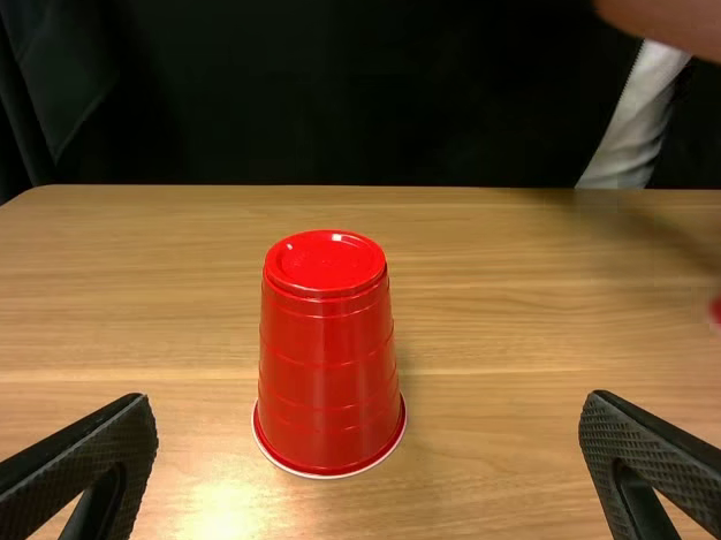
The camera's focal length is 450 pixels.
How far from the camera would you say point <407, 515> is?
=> roughly 229 millimetres
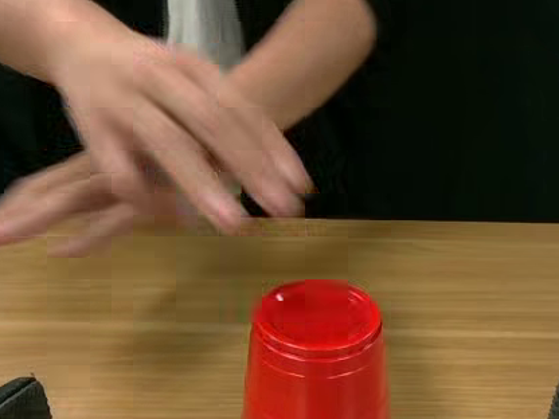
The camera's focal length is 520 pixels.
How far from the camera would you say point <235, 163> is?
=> roughly 266 millimetres
